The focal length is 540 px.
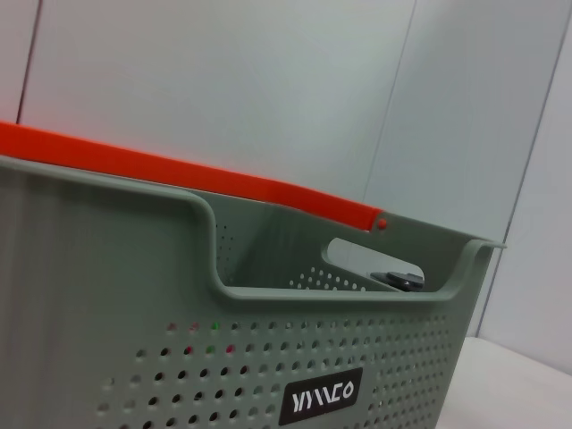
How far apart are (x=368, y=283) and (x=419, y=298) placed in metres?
0.19

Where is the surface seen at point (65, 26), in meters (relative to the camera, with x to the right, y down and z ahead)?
(-0.160, -0.143, 0.409)

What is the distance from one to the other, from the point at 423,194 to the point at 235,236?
325 millimetres

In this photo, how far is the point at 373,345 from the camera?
0.30 metres

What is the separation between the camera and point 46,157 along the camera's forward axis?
409 mm

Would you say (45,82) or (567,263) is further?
(567,263)

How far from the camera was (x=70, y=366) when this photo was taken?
192mm

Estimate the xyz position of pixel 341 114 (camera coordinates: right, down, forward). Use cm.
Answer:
(6.9, -11.6, 61.1)

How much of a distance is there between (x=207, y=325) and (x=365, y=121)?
18.23 inches

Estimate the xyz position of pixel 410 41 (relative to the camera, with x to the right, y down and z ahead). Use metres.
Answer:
(0.155, -0.211, 0.652)

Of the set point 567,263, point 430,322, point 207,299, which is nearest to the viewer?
point 207,299

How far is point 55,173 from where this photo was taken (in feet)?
0.56

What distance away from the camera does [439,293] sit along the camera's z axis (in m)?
0.33

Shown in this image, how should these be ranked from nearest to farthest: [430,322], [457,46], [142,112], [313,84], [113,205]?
[113,205]
[430,322]
[142,112]
[313,84]
[457,46]

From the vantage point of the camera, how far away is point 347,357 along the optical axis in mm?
286

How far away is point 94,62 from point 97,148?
0.07 metres

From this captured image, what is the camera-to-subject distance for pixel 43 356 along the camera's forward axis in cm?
18.6

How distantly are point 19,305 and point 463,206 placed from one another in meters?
0.74

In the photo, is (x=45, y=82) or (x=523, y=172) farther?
(x=523, y=172)

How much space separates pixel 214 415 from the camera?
0.787ft

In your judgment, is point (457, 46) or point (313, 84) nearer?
point (313, 84)

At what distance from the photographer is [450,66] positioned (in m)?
0.71

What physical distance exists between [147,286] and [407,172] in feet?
1.84
